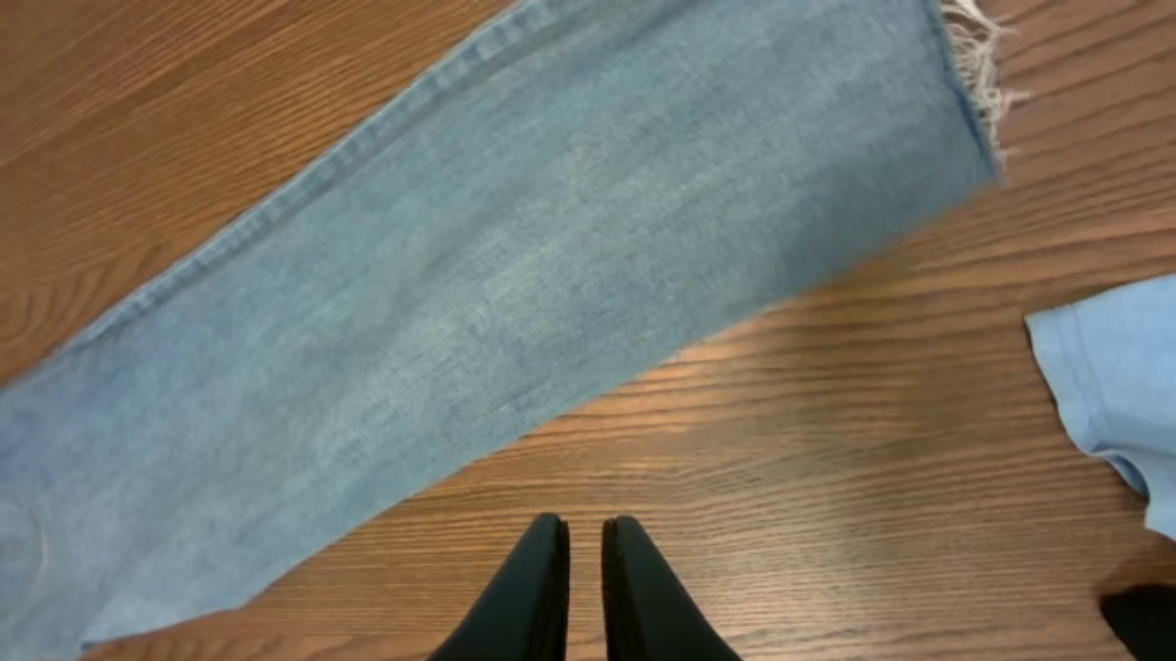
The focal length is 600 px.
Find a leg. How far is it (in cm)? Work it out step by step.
Location: (515, 276)
Edges: (372, 117), (542, 421)
Apparent size = sqrt((542 - 372)^2 + (421 - 117)^2) = 348 px
Actual size: about 18.5 cm
Distance from the camera = focal length * actual size / apparent size = 600 * 18.5 / 348 = 31.9 cm
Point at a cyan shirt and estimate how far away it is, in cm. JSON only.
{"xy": [1112, 397], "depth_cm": 22.7}
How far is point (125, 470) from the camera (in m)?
0.444
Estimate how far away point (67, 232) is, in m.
0.416
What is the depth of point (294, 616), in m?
0.411
